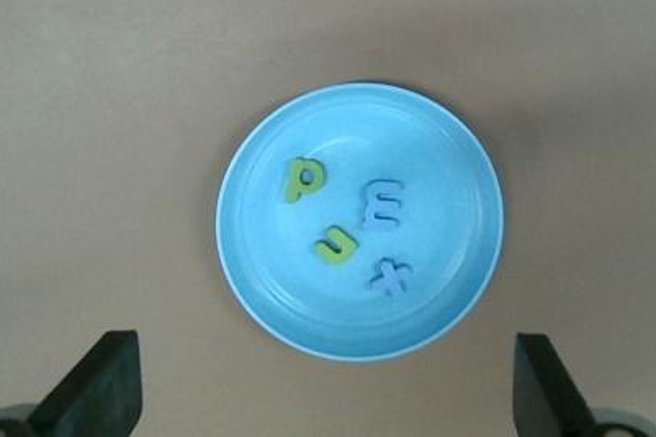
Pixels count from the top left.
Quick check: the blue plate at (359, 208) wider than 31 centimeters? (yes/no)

no

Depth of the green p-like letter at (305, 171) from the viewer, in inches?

around 17.8 inches

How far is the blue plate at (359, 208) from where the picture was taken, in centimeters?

around 46.2 centimeters

